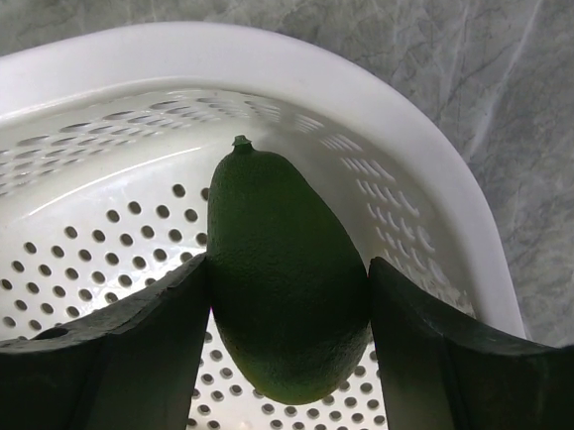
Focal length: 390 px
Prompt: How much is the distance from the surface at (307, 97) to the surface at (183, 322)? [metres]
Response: That's roughly 0.074m.

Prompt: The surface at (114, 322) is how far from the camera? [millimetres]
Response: I'd estimate 85mm.

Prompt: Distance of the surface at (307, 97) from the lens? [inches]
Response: About 3.2in.

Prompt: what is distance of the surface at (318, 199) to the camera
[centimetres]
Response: I'd estimate 13.5cm.

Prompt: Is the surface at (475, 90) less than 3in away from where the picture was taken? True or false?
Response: False.

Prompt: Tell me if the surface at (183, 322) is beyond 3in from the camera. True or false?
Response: True.

